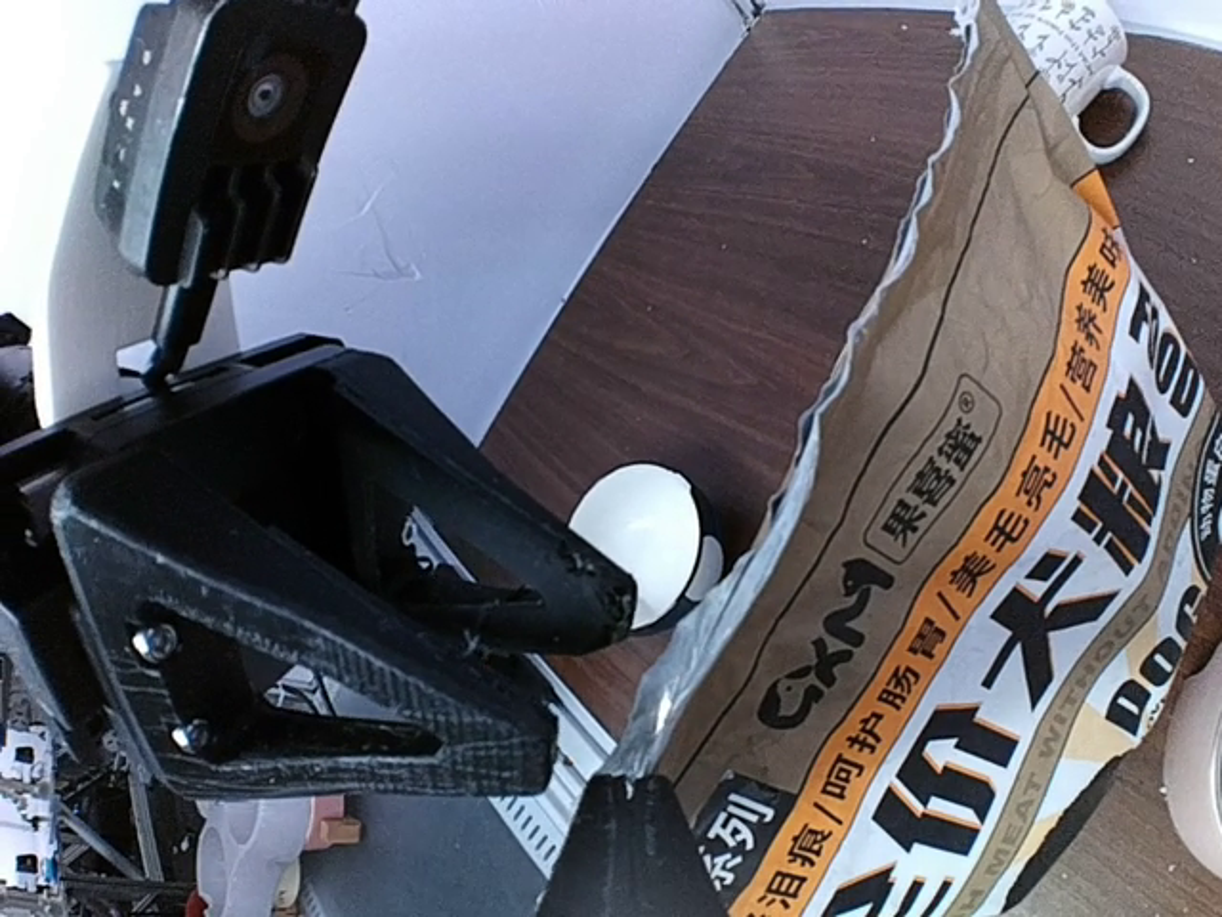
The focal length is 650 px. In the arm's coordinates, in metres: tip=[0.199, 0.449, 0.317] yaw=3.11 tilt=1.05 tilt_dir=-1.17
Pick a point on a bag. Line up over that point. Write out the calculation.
Bag: at (944, 640)
Where the gripper would land: (746, 790)
Error right in the image ≈ 0.040 m
Error up in the image ≈ 0.028 m
Image right, in the arm's axes = (cos(yaw), sin(yaw)) = (cos(3.11), sin(3.11)) = (-1.000, 0.032)
Image up, in the arm's axes = (-sin(yaw), cos(yaw)) = (-0.032, -1.000)
Move = error right * image right + error up * image up = 0.040 * (-1.000, 0.032) + 0.028 * (-0.032, -1.000) = (-0.041, -0.027) m
New position = tip + move = (0.199, 0.449) + (-0.041, -0.027) = (0.158, 0.422) m
Length of the move = sqrt((-0.041)^2 + (-0.027)^2) = 0.049 m
Lined up already (within 0.02 m)? 0.049 >= 0.02, so no
